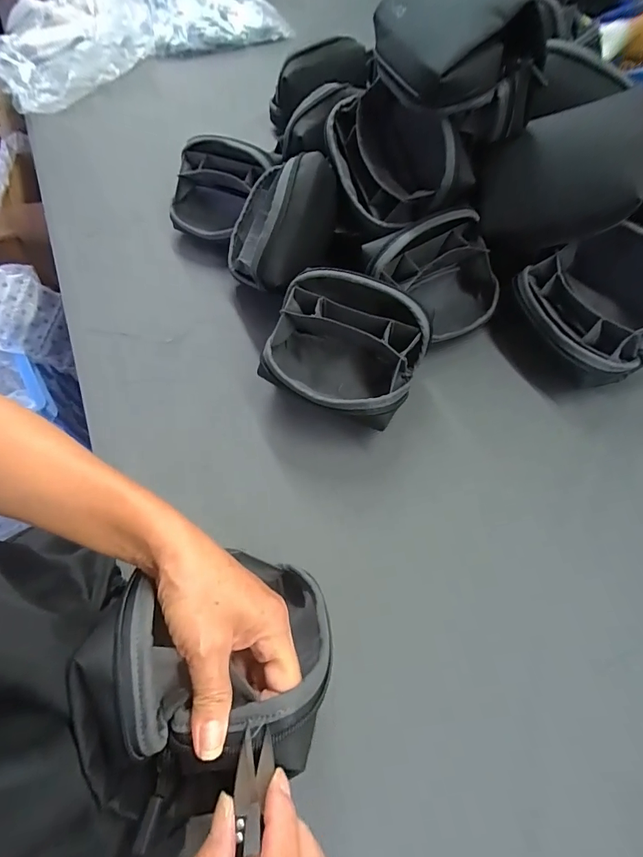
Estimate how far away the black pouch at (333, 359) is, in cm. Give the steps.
Endpoints: (283, 299), (423, 357)
True size ≈ 16.5 cm
Size in pixels = √((423 − 283)² + (357 − 299)²) = 152 px
Focal length ≈ 400 px
Depth = focal length × true size / size in pixels = 400 × 16.5 / 152 = 43.4 cm
